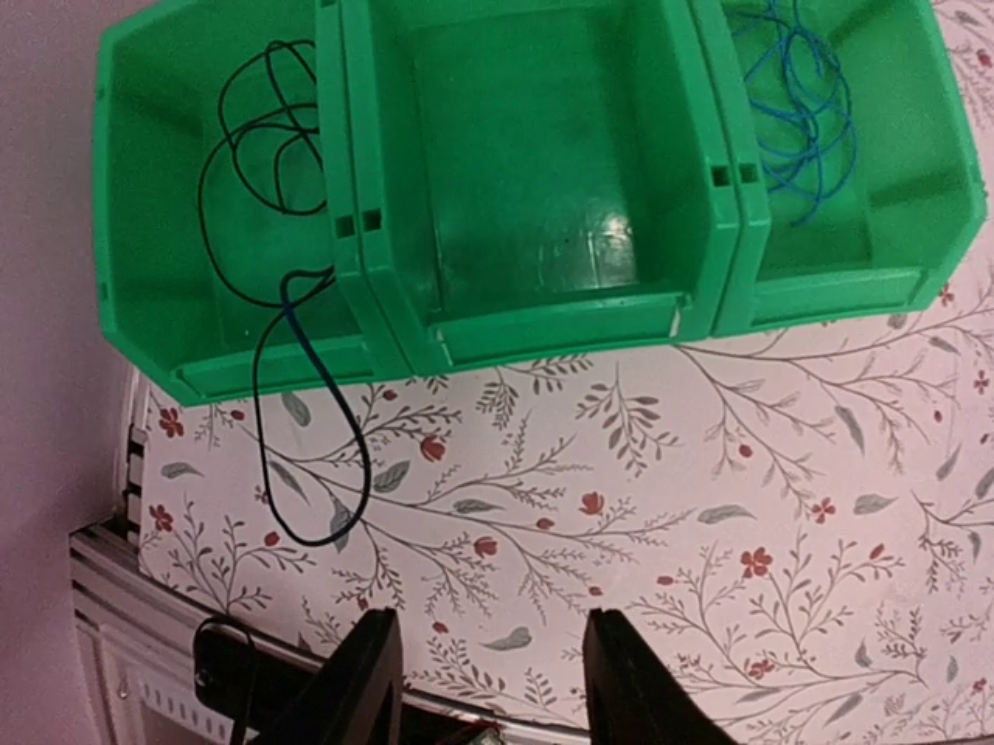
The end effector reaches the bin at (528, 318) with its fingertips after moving 1 centimetre to the right, 2 centimetres up and 12 centimetres forward.
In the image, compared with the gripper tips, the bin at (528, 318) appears higher.
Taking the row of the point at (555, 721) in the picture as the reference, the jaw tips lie above it.
